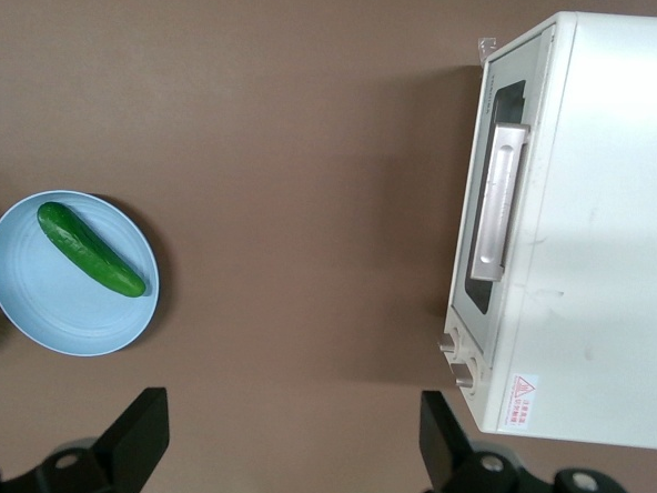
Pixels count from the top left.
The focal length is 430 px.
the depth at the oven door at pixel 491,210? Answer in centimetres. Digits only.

35.8

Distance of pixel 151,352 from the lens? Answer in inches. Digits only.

23.8

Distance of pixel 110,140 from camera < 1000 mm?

Yep.

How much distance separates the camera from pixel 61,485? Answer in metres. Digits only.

0.086

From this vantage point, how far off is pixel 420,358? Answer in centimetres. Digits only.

59.7

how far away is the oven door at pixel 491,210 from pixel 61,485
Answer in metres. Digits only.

0.341

